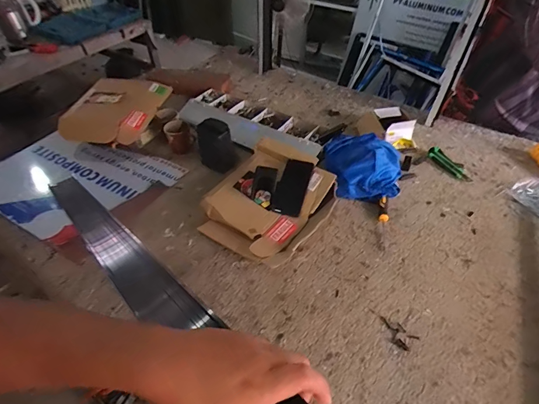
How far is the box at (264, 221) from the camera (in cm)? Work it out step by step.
Endpoints: (226, 247), (316, 157)
Physical size ≈ 33.3 cm
Apparent size = √((316 - 226)² + (247 - 157)²) = 127 px
Focal length ≈ 360 px
Depth = focal length · physical size / apparent size = 360 · 33.3 / 127 = 94.4 cm
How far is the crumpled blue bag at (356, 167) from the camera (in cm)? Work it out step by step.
Endpoints: (321, 166), (400, 166)
Physical size ≈ 22.9 cm
Apparent size = 400 - 321 = 79 px
Depth = focal length · physical size / apparent size = 360 · 22.9 / 79 = 104.4 cm
